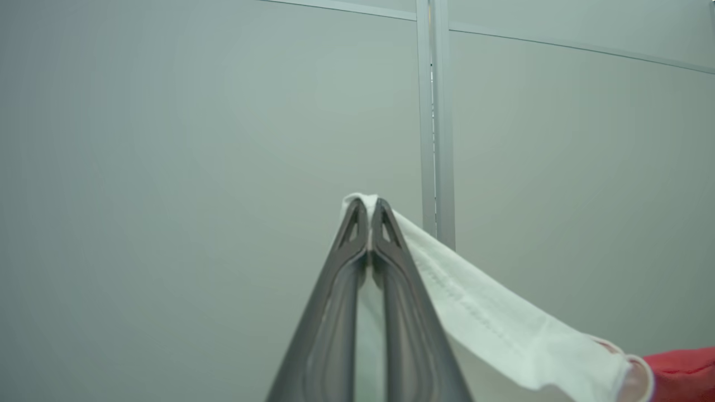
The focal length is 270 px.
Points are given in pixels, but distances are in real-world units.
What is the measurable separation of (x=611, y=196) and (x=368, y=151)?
0.673m

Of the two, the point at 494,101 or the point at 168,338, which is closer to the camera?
the point at 168,338

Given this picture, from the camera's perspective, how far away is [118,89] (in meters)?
0.425

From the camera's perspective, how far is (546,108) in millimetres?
644

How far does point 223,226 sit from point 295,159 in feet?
0.557

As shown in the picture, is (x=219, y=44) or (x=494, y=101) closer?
(x=219, y=44)

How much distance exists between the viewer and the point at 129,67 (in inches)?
16.84

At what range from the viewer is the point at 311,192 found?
501 millimetres

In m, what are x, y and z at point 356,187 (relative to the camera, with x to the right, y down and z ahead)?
(-0.001, -0.009, 0.521)

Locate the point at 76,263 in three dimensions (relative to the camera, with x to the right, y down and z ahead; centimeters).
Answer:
(-45.1, 11.6, 41.1)

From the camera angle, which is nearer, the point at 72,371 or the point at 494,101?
the point at 72,371

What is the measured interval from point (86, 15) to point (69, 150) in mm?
223

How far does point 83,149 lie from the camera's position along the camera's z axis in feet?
1.357

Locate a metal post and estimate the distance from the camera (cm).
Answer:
(440, 138), 56.8 cm

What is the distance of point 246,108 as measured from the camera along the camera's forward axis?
0.473 m

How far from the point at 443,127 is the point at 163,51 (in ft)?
1.742

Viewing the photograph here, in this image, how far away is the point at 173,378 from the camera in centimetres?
43.8

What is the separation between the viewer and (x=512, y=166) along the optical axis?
61.9cm
